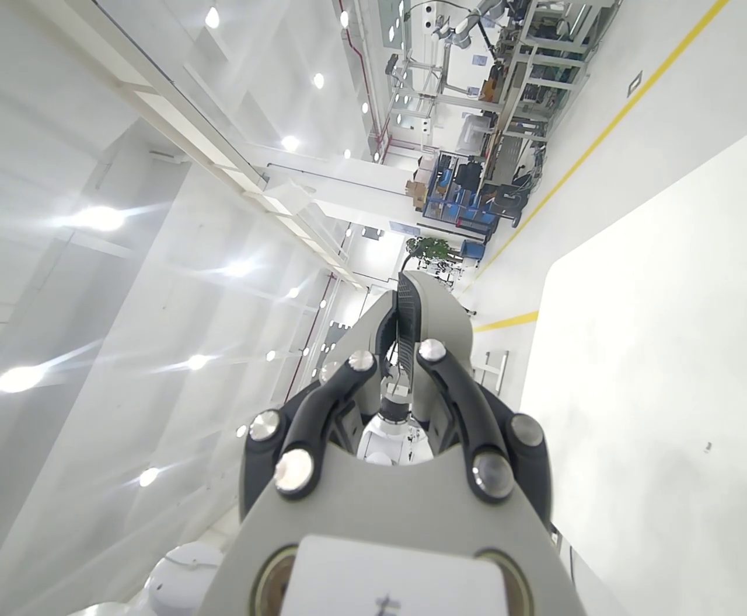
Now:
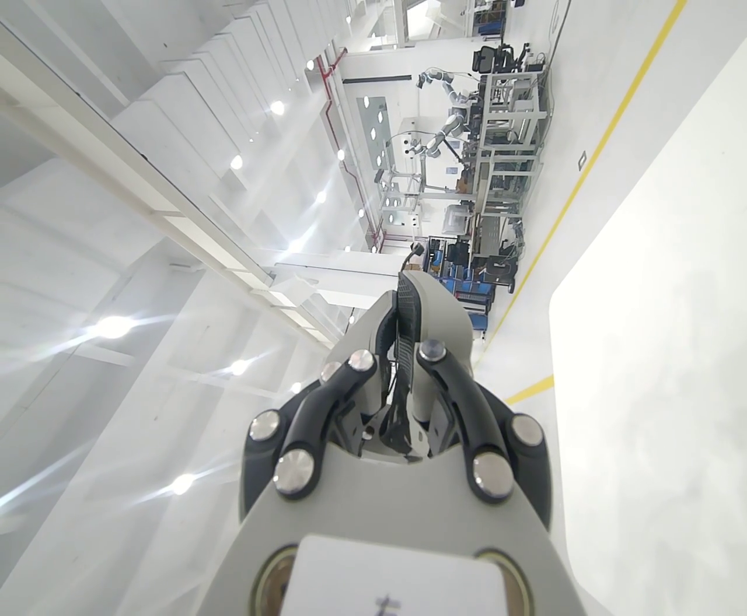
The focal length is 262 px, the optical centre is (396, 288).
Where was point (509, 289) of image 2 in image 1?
[513, 223]
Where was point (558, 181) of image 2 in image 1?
[600, 104]
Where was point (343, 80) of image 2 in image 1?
out of view
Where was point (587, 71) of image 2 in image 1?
out of view
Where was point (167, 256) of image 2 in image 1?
[146, 142]
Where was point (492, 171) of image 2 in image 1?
[528, 77]
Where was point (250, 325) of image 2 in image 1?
[245, 229]
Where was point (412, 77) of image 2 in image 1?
out of view
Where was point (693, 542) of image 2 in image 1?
[596, 480]
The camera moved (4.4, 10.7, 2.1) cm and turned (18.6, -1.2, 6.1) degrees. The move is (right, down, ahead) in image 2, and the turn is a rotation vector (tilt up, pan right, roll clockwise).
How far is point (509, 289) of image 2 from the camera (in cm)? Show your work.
Match in image 1: (513, 223)
Lens distortion: small
Without the rotation = (513, 223) rotated by (-18.6, 1.2, -6.1) degrees = (513, 297)
Shift in y = 297 - 289 = 8 px, too small to triangulate
Depth by eye: about 407.5 cm
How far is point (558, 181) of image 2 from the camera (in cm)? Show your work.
Match in image 1: (600, 104)
Lens distortion: small
Without the rotation = (600, 104) rotated by (-18.6, 1.2, -6.1) degrees = (562, 192)
Shift in y = 192 - 181 = 11 px
Pixels from centre = 192 - 288 = -96 px
Depth = (focal length * move down - pixels from centre * move ahead) / shift = (262 * 10.7 - (-96) * 2.1) / 11 = (2803.4 - (-201.6)) / 11 = 3005 / 11 = 273.2 cm
